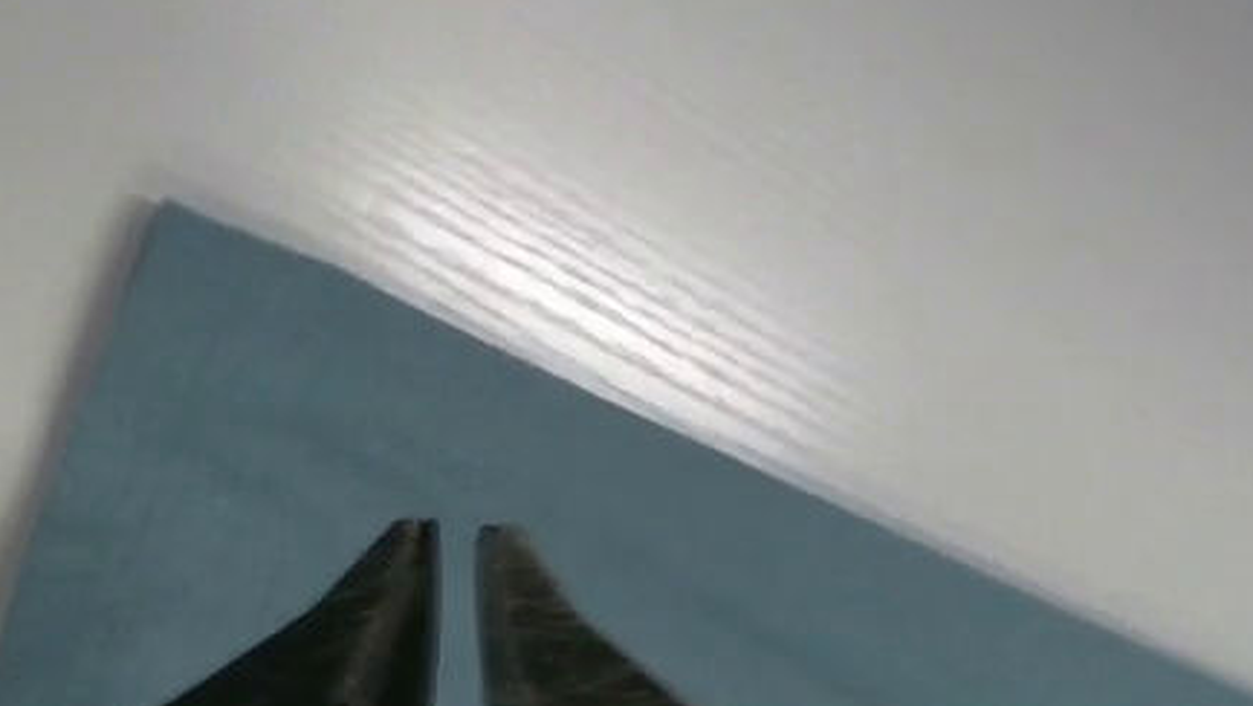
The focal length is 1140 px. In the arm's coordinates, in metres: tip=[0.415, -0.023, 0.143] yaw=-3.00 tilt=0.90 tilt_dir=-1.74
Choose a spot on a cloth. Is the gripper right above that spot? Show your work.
Cloth: at (256, 435)
Going straight down, the gripper lands at: (278, 464)
Gap right in the picture ~ -0.005 m
Gap up in the picture ~ 0.007 m
Picture right, in the arm's axes = (cos(yaw), sin(yaw)) = (cos(-3.00), sin(-3.00)) = (-0.990, -0.141)
Picture up, in the arm's axes = (-sin(yaw), cos(yaw)) = (0.141, -0.990)
Move = gap right * picture right + gap up * picture up = -0.005 * (-0.990, -0.141) + 0.007 * (0.141, -0.990) = (0.006, -0.006) m
Goal = tip + move = (0.415, -0.023) + (0.006, -0.006) = (0.421, -0.029) m
Length of the move = sqrt(0.006**2 + (-0.006)**2) = 0.008 m
Lined up (within 0.02 m)? 0.008 < 0.02, so yes
